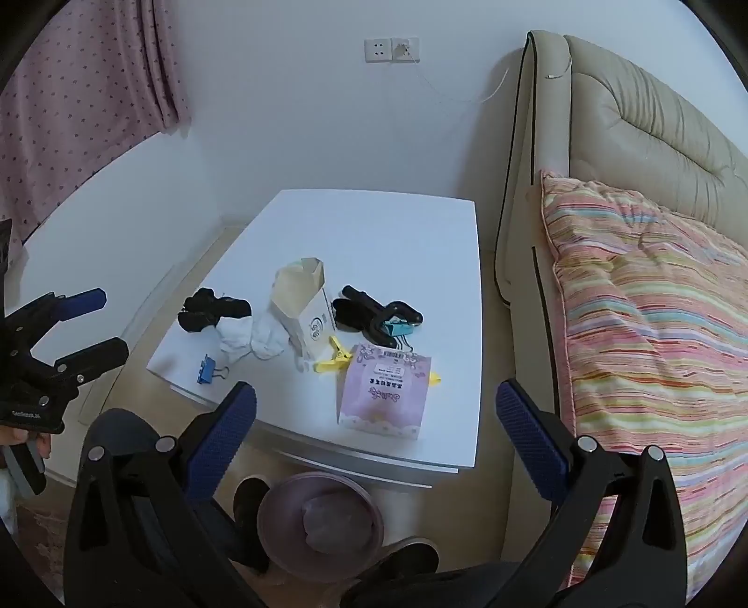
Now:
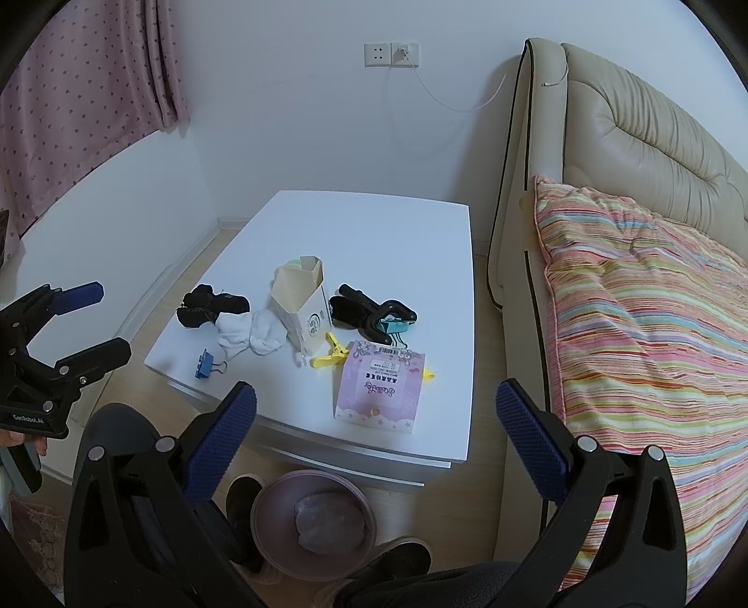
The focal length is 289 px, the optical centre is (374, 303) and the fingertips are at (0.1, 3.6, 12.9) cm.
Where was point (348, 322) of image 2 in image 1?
[351, 325]
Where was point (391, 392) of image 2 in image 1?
[396, 398]
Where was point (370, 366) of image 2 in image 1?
[374, 371]
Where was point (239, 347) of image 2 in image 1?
[241, 352]
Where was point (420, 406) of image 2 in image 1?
[426, 411]
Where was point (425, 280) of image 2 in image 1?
[430, 279]
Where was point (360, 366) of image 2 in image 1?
[363, 371]
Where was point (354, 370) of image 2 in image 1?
[357, 375]
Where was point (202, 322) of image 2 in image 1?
[203, 326]
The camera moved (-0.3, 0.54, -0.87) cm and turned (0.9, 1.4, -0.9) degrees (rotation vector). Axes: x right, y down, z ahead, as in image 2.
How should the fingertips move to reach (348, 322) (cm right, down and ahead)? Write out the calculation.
In image 1: (351, 325)
Lens distortion: small
Corrected for the turn = (351, 325) rotated by (-0.9, -1.4, 0.9) degrees = (343, 329)
Disparity in y = 329 - 322 = 7 px, too small to triangulate
Estimated depth ≈ 27.5 cm
Right of the camera = (x - centre x) × depth / focal length = (348 - 374) × 27.5 / 289 = -2.5 cm
Down from the camera = (y - centre y) × depth / focal length = (322 - 303) × 27.5 / 289 = 1.8 cm
From the fingertips = (right, down, depth) - fingertips = (-2.5, 1.8, 27.5) - (0.1, 3.6, 12.9) = (-2.6, -1.8, 14.6) cm
Between the fingers? no
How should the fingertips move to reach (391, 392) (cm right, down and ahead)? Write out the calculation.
In image 1: (396, 398)
Lens distortion: small
Corrected for the turn = (396, 398) rotated by (-0.9, -1.4, 0.9) degrees = (387, 403)
Disparity in y = 403 - 392 = 11 px
Pixels from centre = 403 - 303 = 100 px
Depth = (focal length × move down - pixels from centre × move ahead) / disparity = (289 × 0.54 - 100 × (-0.87)) / 11 = (156.06 - (-87)) / 11 = 243.06 / 11 = 22.1 cm
Right of the camera ≈ 1.4 cm
Down from the camera ≈ 7.1 cm
From the fingertips = (right, down, depth) - fingertips = (1.4, 7.1, 22.1) - (0.1, 3.6, 12.9) = (1.3, 3.5, 9.2) cm
Between the fingers? no
